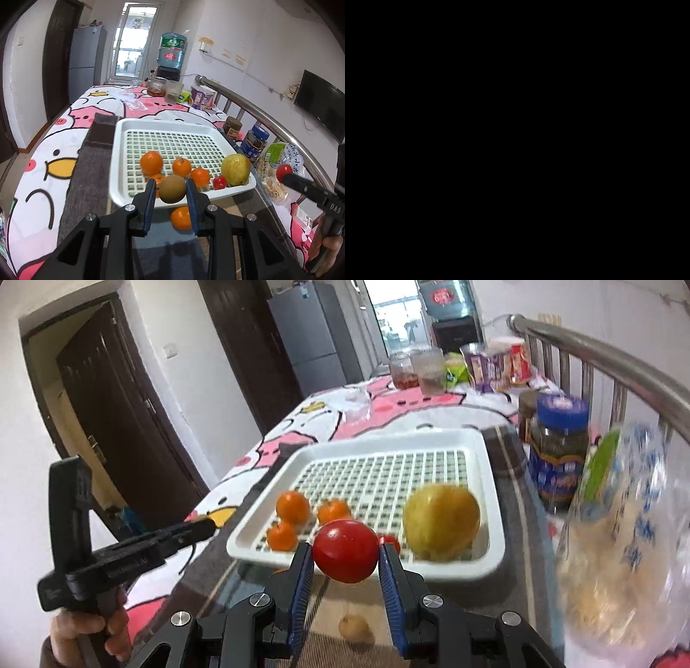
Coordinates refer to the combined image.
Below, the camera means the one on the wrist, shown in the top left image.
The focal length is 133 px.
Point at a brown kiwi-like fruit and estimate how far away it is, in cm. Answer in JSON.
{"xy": [172, 189], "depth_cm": 10.7}
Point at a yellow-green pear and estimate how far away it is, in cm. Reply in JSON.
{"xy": [236, 169], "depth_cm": 24.4}
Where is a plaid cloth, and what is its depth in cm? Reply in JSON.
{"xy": [90, 172], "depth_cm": 22.3}
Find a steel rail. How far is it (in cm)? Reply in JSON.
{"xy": [247, 103], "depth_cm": 59.5}
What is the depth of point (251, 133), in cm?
35.0
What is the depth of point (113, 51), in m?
2.031
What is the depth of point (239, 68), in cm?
109.1
